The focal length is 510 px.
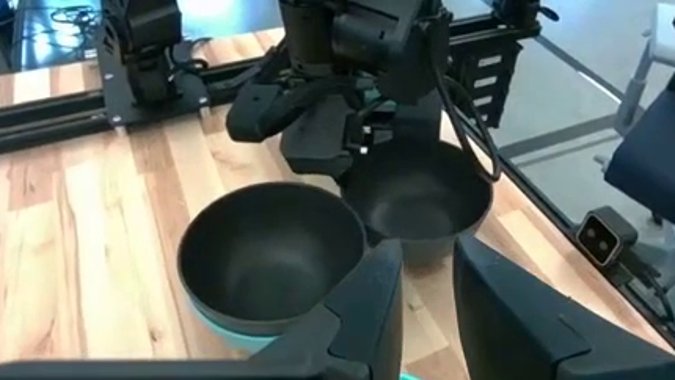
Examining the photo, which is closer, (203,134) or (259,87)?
(259,87)

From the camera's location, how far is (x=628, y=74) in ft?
7.597

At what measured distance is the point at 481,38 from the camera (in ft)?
2.712

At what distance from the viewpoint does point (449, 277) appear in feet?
1.672

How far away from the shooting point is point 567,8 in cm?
283.6

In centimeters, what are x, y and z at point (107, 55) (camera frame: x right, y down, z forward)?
(-33.7, -19.8, 76.8)

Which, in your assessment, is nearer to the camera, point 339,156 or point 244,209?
point 339,156

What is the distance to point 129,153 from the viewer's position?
650 mm

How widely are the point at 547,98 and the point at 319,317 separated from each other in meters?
2.369

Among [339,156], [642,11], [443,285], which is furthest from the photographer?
[642,11]

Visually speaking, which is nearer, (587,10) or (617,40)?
(617,40)

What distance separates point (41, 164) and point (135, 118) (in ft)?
0.389

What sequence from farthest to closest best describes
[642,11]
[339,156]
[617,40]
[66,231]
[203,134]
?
[642,11], [617,40], [203,134], [66,231], [339,156]

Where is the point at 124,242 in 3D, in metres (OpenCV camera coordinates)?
(-0.219, 0.054, 0.547)

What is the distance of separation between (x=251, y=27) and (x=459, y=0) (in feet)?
3.934

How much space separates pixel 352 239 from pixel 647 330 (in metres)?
0.299

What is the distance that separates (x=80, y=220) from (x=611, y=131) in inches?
80.59

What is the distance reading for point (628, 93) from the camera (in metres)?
1.151

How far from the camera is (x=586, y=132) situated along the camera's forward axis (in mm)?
2013

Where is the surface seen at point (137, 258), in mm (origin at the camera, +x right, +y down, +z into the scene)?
(-200, 68, 531)

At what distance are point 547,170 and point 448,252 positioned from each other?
1.543 metres

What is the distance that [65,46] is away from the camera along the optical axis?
6.848 feet

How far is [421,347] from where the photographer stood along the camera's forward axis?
1.491ft
